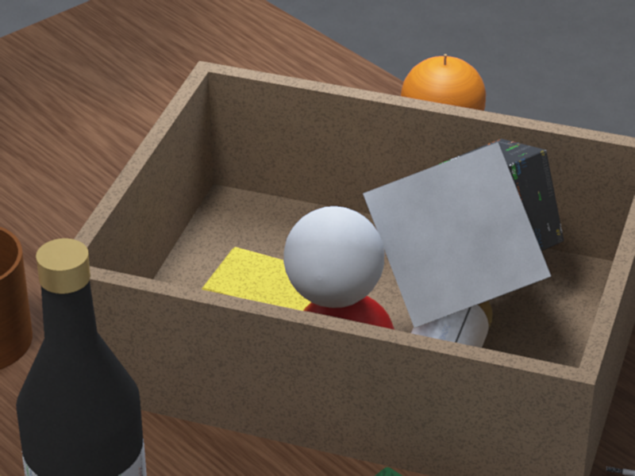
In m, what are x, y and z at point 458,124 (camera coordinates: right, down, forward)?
(0.115, -0.093, 1.515)

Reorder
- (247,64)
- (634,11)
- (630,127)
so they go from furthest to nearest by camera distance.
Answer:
(634,11) > (630,127) > (247,64)

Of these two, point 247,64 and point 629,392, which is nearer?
point 629,392

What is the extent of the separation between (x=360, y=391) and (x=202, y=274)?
25.6 cm

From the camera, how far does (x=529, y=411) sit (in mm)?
1286

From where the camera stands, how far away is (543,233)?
57.30 inches

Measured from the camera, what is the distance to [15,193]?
1629mm

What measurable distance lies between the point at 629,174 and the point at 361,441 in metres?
0.326

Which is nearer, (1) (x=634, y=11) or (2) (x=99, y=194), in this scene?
(2) (x=99, y=194)

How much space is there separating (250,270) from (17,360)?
0.199 meters

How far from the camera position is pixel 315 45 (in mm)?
1823

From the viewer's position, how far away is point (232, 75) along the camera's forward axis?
1558 millimetres

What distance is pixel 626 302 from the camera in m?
1.378

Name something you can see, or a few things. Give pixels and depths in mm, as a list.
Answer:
- tile (456, 235): 1370 mm

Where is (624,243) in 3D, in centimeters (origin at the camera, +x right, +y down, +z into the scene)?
(22.7, 0.4, 137.6)

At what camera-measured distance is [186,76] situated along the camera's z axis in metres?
1.779

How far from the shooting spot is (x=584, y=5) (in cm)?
308.2

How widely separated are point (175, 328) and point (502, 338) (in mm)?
279
